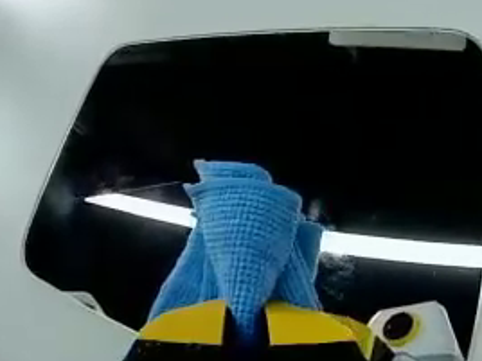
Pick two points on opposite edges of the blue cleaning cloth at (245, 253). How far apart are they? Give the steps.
Real span ≈ 4.1 cm
Edge pixels: (189, 238), (314, 272)
Span in pixels = √((314 - 189)² + (272 - 238)²) = 130 px
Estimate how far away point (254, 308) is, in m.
0.095
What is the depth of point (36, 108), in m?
0.272
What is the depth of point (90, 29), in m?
0.293
